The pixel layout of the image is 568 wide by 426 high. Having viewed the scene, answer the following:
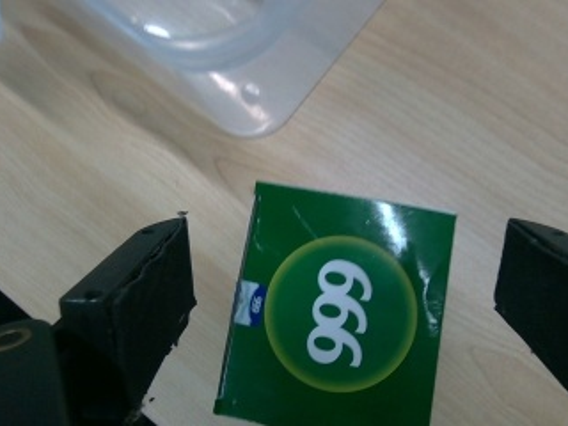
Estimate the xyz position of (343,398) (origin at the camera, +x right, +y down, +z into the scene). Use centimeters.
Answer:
(2.1, 6.4, 13.1)

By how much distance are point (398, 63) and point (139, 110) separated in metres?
0.158

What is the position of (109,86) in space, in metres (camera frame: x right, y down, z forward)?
(-0.107, -0.078, 0.243)

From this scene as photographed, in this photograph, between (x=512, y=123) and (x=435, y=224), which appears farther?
(x=512, y=123)

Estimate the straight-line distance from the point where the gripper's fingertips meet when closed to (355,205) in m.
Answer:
0.032

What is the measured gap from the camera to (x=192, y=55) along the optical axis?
239 mm

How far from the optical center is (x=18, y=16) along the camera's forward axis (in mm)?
256

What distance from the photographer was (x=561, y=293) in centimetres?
7.2

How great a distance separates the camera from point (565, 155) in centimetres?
20.8

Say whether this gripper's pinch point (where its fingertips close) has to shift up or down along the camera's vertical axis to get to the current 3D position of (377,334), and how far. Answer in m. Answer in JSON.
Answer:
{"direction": "down", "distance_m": 0.034}

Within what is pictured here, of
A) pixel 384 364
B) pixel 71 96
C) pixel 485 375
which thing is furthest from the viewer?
pixel 71 96

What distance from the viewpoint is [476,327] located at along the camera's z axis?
20.1 cm

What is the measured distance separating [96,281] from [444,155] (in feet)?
0.645

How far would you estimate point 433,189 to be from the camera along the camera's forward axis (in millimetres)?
213

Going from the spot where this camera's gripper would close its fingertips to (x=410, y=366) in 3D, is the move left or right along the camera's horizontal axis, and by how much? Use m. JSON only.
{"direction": "right", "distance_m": 0.028}

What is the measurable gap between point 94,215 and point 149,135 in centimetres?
5.7

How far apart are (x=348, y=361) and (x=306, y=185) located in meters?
0.112

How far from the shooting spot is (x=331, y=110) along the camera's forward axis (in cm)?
22.6

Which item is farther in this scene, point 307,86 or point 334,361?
point 307,86

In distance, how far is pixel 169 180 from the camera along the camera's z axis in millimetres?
231

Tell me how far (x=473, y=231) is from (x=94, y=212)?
0.218 meters

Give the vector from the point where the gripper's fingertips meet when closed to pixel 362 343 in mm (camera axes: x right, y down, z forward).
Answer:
(11, 37, 21)

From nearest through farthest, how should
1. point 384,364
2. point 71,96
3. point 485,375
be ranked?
point 384,364
point 485,375
point 71,96

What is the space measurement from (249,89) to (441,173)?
0.122 metres

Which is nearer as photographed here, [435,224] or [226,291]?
[435,224]

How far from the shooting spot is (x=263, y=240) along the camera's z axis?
141 millimetres

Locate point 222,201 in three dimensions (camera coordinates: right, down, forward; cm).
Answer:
(-3.5, -0.7, 22.5)
